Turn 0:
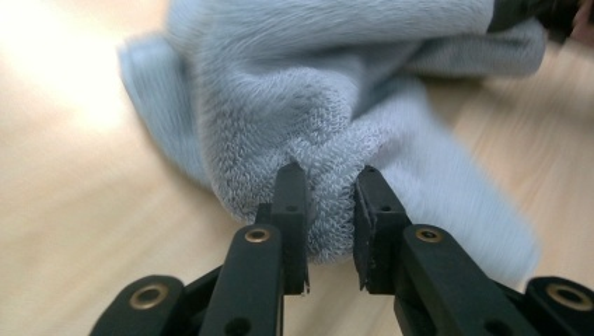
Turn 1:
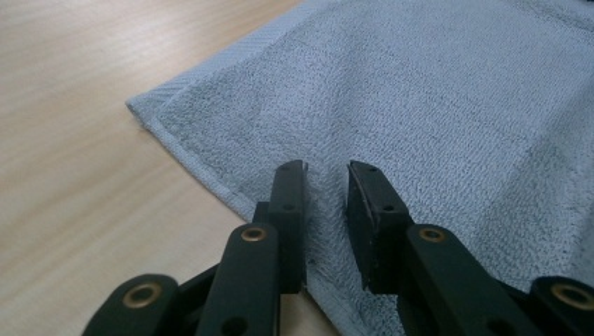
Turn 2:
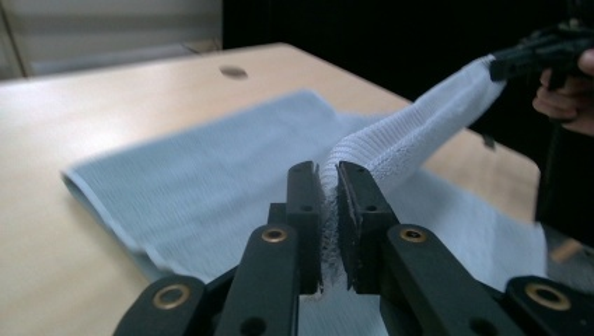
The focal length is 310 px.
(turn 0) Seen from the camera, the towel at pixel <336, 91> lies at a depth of 12 cm.
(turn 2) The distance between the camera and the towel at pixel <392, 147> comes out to 16 cm.
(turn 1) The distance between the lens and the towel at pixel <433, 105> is 16 cm.
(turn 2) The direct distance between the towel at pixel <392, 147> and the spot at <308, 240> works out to 10 cm.
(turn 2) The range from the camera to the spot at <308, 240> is 8 cm.
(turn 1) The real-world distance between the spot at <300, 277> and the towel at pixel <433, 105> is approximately 13 cm.
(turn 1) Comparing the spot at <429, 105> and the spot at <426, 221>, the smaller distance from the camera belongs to the spot at <426, 221>.
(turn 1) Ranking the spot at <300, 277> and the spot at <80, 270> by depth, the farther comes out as the spot at <80, 270>.
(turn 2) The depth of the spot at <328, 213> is 10 cm.
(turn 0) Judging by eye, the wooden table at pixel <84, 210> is 16 cm from the camera.
